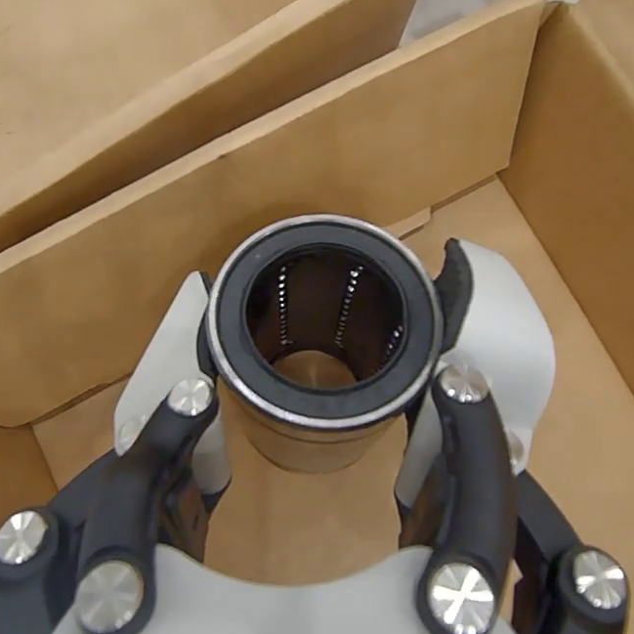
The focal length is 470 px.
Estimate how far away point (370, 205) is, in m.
0.149
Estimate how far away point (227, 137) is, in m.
0.113
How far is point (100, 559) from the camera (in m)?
0.062
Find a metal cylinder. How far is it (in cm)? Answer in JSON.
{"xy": [324, 326], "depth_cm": 13.9}
